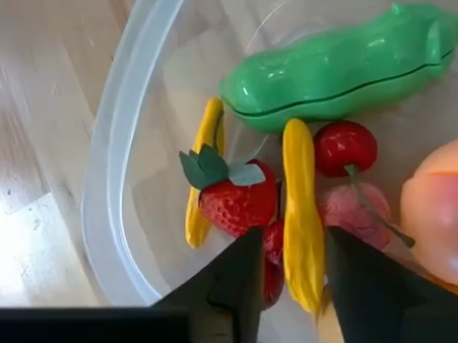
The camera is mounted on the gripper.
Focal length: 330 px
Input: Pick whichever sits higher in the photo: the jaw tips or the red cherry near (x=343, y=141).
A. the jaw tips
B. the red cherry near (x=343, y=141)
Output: B
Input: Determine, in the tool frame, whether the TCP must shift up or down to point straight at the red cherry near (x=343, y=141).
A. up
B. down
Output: A
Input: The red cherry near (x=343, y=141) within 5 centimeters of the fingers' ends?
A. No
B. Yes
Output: B
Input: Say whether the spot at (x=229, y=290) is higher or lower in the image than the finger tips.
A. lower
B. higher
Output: A
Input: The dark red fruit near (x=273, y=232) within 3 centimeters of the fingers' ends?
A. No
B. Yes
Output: B
